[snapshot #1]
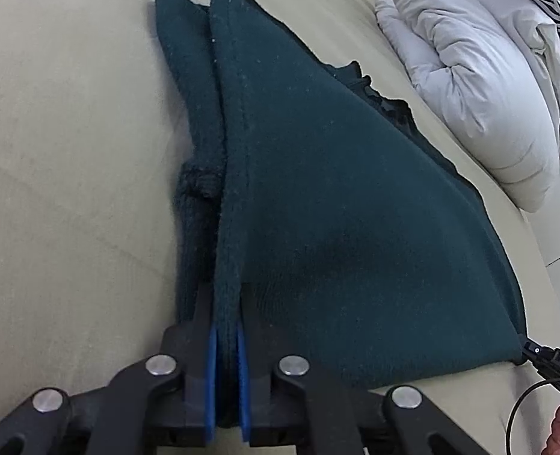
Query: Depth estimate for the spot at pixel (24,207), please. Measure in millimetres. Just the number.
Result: 86
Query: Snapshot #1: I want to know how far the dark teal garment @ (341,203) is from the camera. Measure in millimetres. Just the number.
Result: 195
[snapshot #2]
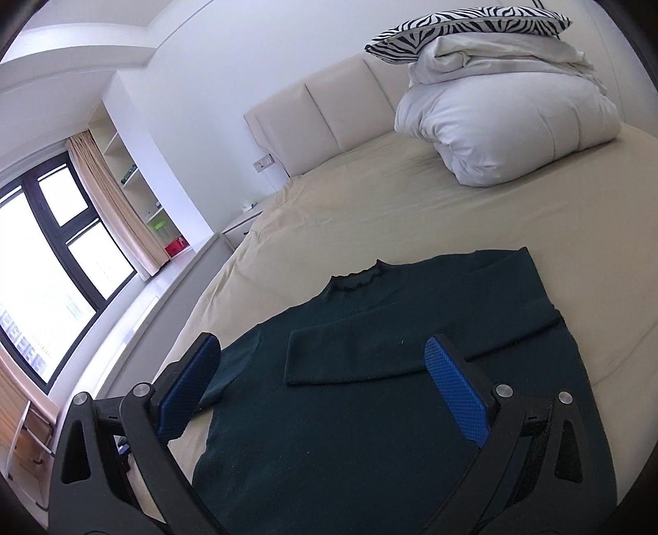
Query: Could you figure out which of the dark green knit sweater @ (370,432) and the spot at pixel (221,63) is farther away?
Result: spot at pixel (221,63)
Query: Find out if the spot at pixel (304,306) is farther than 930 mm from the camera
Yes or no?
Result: no
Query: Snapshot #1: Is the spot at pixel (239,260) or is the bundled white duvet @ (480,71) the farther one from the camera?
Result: bundled white duvet @ (480,71)
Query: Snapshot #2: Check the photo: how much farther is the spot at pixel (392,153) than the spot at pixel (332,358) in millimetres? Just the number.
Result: 784
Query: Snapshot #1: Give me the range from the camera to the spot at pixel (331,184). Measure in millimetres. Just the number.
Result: 195
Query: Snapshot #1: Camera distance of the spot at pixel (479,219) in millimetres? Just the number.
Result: 398
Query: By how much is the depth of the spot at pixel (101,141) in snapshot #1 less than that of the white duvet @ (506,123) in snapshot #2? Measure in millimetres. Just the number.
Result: 265
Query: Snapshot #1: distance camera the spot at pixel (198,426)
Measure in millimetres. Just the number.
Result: 67
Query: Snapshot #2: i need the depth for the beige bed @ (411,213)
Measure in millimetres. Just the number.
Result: 596
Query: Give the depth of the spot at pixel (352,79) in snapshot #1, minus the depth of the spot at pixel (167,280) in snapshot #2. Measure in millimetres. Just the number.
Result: -1283
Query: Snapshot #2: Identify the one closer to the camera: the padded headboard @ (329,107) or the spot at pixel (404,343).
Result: spot at pixel (404,343)
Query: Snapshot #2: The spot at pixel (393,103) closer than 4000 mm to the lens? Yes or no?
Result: yes
